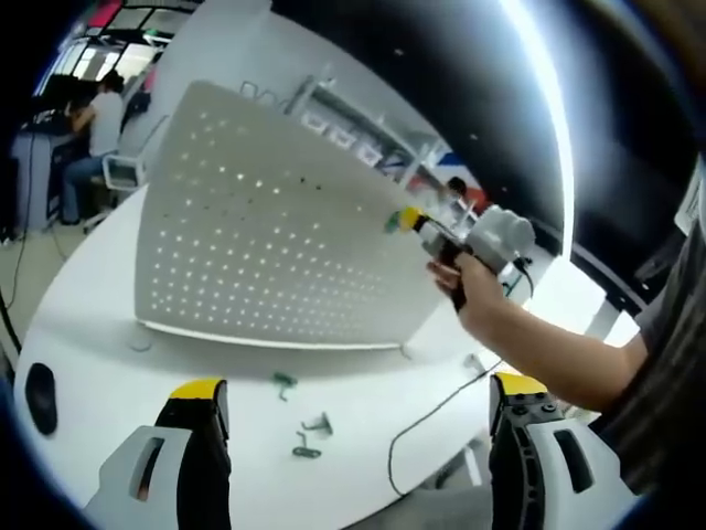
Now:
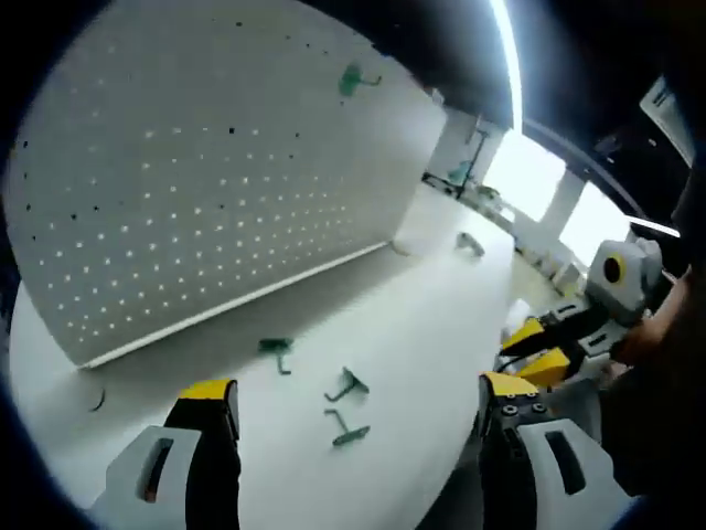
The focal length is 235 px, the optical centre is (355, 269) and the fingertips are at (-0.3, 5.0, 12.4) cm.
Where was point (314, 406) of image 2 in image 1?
[291, 427]
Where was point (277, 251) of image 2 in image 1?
[308, 315]
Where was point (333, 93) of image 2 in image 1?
[380, 226]
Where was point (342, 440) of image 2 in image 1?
[299, 451]
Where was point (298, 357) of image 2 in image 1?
[297, 393]
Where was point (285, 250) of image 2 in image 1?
[314, 317]
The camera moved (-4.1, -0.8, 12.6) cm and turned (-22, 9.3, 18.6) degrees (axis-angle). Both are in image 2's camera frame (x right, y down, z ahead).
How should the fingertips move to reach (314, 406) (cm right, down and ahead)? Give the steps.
Match in image 1: (291, 427)
Lens distortion: too large to triangulate
Depth ≈ 22.6 cm
Right of the camera ≈ -4.5 cm
Down from the camera ≈ 15.2 cm
Offset = (right, down, depth) − fingertips = (-4.5, 15.2, 22.6) − (-0.3, 5.0, 12.4) = (-4.2, 10.2, 10.2) cm
Is that point where the fingertips would close? no
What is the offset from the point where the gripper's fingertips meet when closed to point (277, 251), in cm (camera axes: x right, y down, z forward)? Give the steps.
Match in image 1: (308, 315)
Lens distortion: small
Corrected for the turn = (308, 315) rotated by (22, -9.3, -18.6) degrees = (271, 245)
Shift in x = 271 − 277 = -6 px, too small to triangulate
Depth ≈ 31.1 cm
Right of the camera ≈ -10.8 cm
Down from the camera ≈ -2.6 cm
Offset = (right, down, depth) − fingertips = (-10.8, -2.6, 31.1) − (-0.3, 5.0, 12.4) = (-10.5, -7.6, 18.7) cm
Is that point where the fingertips would close? no
